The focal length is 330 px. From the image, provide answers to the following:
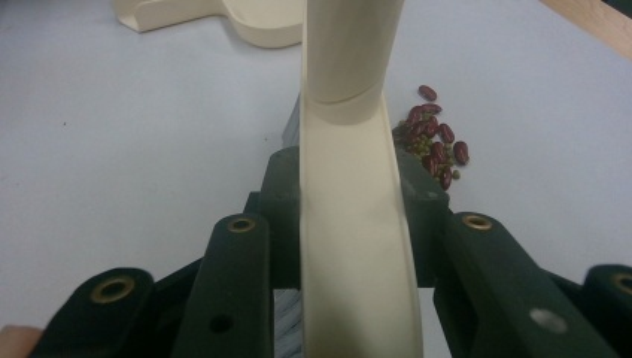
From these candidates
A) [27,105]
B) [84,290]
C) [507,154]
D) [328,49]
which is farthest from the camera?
[27,105]

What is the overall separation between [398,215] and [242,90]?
0.179 metres

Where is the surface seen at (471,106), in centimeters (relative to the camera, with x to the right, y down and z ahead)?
(10.7, -4.9, 22.1)

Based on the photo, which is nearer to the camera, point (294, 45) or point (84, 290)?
point (84, 290)

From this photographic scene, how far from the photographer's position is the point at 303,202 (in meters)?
0.083

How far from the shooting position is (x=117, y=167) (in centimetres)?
18.9

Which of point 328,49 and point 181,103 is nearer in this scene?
point 328,49

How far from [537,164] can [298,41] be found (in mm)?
189

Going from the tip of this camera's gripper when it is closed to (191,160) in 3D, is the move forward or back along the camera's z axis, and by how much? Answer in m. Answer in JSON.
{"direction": "forward", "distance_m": 0.080}

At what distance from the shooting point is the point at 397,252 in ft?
0.247

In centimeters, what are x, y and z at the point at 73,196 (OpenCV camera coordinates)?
(-13.4, 1.0, 17.8)

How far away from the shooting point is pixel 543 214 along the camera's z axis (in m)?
0.174

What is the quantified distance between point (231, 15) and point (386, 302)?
0.251m

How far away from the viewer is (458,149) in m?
0.195

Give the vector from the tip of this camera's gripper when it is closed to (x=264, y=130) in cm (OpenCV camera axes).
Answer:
(-4.1, -3.7, 9.4)

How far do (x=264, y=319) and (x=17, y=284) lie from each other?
0.167 m

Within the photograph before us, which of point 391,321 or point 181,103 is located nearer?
point 391,321

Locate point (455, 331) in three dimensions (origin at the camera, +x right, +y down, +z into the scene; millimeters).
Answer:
(30, 33, 70)

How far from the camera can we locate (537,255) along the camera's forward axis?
0.527ft

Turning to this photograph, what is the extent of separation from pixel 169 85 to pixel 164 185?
0.087 meters

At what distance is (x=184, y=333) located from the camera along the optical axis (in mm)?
47

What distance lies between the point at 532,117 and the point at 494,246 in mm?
195

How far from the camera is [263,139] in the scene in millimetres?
202

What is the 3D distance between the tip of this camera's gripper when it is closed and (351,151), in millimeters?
26

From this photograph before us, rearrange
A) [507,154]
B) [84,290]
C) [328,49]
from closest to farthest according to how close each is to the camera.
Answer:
[84,290]
[328,49]
[507,154]

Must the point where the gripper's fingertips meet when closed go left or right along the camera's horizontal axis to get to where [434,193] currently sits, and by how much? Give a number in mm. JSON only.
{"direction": "right", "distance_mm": 21}

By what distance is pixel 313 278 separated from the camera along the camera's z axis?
0.239 feet
